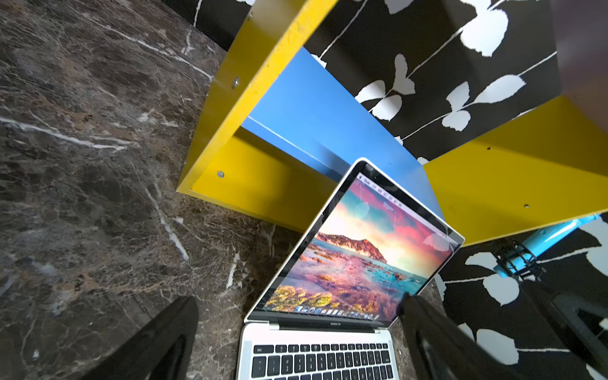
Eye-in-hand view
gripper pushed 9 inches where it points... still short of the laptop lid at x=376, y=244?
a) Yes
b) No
b)
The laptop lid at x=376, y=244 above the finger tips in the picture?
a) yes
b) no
a)
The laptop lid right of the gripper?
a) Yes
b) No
a)
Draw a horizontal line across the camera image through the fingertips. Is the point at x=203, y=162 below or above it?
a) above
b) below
a)
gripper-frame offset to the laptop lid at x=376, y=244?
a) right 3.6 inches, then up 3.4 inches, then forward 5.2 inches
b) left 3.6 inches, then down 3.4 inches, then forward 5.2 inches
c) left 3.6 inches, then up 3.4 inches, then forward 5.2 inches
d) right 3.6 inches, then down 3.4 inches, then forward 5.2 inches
d)
